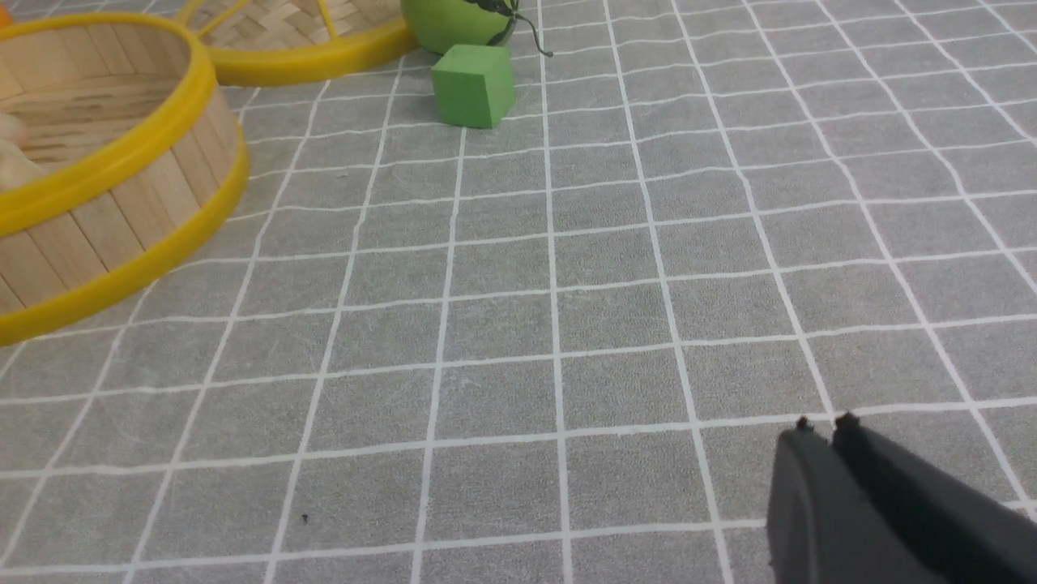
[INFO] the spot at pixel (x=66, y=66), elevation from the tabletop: 3.9 cm
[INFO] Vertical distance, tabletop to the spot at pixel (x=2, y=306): 1.9 cm
